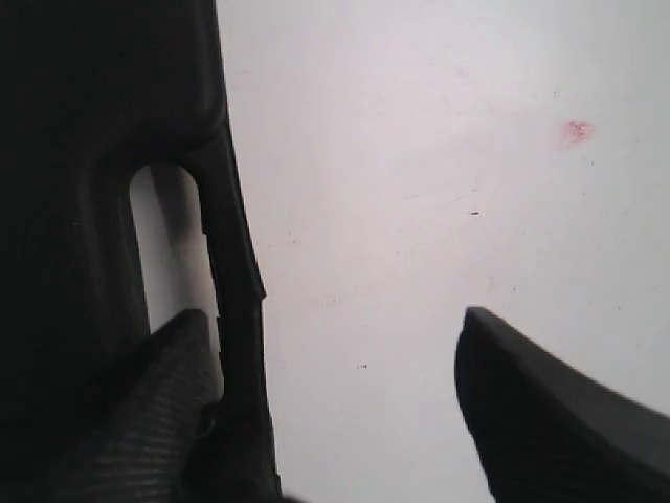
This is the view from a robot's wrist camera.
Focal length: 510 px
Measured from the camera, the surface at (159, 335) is 99 millimeters away.
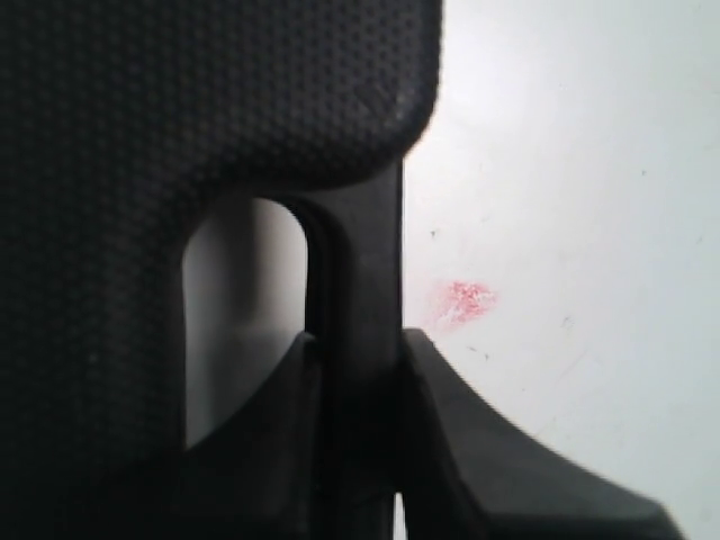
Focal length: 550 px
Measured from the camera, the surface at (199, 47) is 65 millimeters away.
